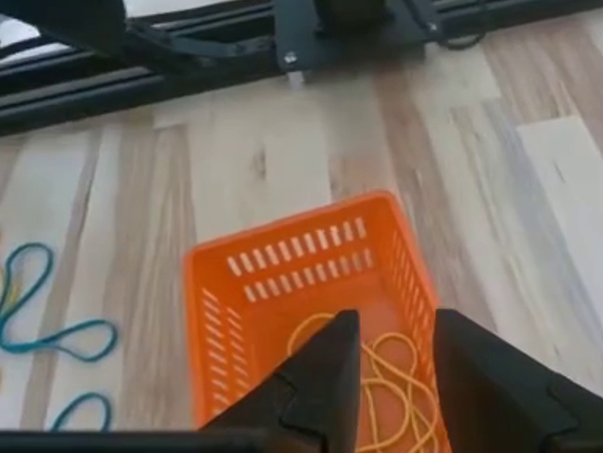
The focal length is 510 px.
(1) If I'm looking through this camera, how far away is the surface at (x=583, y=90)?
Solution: 0.341 m
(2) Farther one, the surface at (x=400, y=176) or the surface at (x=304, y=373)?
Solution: The surface at (x=400, y=176)
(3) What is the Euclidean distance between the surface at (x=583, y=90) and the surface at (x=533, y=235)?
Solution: 0.131 m
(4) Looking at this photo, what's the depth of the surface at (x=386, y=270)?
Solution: 0.286 m
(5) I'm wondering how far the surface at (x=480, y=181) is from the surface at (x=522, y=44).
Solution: 0.141 m
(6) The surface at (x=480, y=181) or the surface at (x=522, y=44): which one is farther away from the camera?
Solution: The surface at (x=522, y=44)
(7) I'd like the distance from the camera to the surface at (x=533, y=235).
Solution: 0.287 m
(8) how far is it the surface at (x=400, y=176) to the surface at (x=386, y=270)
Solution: 0.078 m
